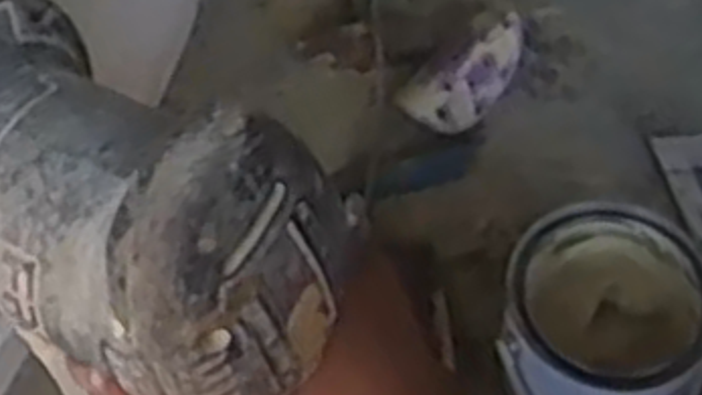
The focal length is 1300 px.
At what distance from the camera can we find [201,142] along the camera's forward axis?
0.315 metres

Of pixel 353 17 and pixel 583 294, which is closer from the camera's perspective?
pixel 583 294

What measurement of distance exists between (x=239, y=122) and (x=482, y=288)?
769mm

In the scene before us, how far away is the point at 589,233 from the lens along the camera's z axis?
98.5 cm

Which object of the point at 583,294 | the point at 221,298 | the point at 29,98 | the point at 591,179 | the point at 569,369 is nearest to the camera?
the point at 221,298

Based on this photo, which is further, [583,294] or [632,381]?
[583,294]

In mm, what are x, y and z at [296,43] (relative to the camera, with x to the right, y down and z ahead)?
(-51, -145, 1215)

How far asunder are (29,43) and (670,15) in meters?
0.929

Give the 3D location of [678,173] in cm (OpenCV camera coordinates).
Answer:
(28.2, -2.1, 111.7)

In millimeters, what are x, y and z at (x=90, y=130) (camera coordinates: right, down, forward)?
(-72, -18, 355)

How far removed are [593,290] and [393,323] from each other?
63.7 cm

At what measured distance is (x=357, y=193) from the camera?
1101 millimetres

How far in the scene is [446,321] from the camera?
106.4cm

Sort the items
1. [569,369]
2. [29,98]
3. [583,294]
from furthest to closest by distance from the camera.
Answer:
1. [583,294]
2. [569,369]
3. [29,98]

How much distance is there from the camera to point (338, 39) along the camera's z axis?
1.208m

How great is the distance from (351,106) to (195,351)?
2.870 ft

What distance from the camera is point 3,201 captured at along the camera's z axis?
353 millimetres

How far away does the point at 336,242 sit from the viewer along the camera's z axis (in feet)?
1.187

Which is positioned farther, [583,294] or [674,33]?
[674,33]

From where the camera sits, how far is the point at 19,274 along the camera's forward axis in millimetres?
354

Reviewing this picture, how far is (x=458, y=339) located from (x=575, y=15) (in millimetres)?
361

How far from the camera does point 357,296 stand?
0.400 meters

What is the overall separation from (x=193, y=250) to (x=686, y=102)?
36.83 inches
